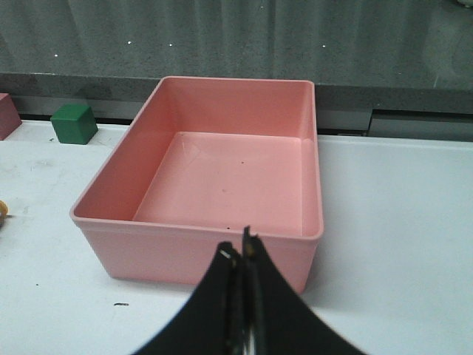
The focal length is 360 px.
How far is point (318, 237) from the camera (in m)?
0.316
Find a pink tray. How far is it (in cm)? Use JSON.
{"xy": [214, 159], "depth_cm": 57.2}
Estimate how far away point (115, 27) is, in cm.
78.6
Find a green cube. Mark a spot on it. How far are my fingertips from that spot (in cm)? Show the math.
Where the fingertips would meet: at (243, 268), depth ~ 11.7 cm
Green cube: at (72, 121), depth ~ 59.1 cm
Forward = object depth - fingertip depth = 59.1 - 11.7 = 47.4 cm
Right of the fingertips ~ -26.3 cm
Down from the fingertips ~ -10.8 cm
Straight-line distance = sqrt(forward**2 + right**2 + down**2) = sqrt(47.4**2 + (-26.3)**2 + (-10.8)**2) = 55.3 cm
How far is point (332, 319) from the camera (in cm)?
36.7
